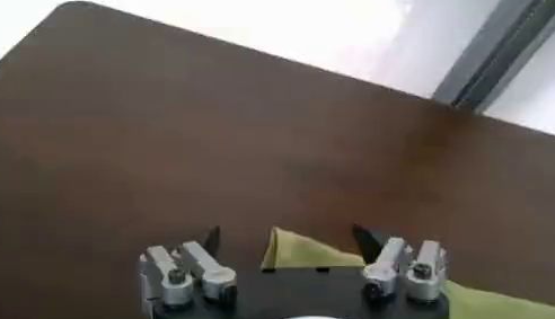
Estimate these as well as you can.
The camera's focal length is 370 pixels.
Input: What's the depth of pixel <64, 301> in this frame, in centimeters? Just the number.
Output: 20.4
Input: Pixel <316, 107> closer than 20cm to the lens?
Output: no
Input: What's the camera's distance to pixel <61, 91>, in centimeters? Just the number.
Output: 28.8
